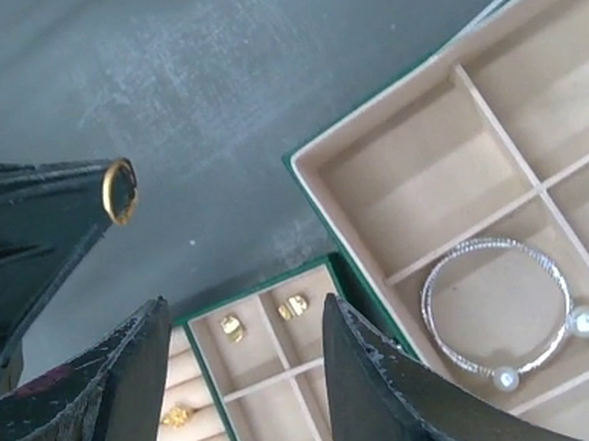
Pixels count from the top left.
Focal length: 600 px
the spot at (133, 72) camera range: 35.2 cm
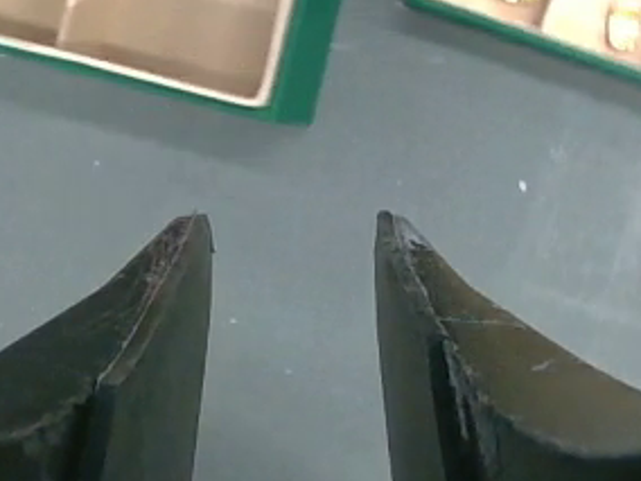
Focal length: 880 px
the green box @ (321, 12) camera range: 29.1 cm
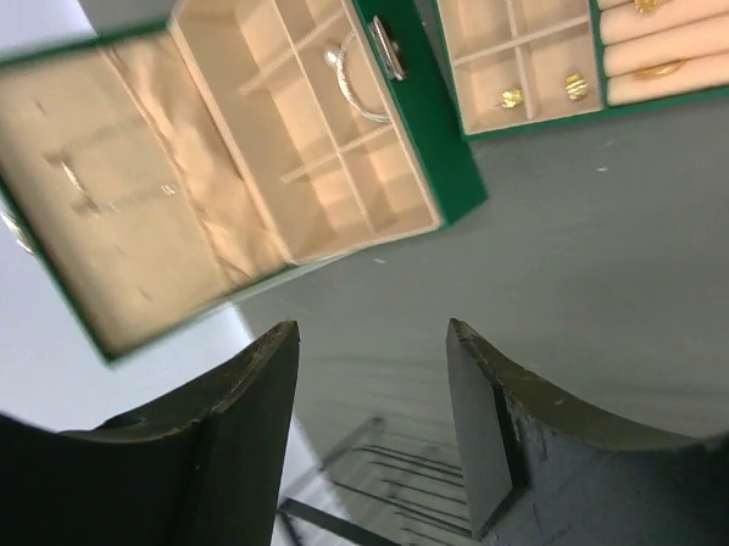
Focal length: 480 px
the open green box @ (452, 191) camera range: 31.5 cm
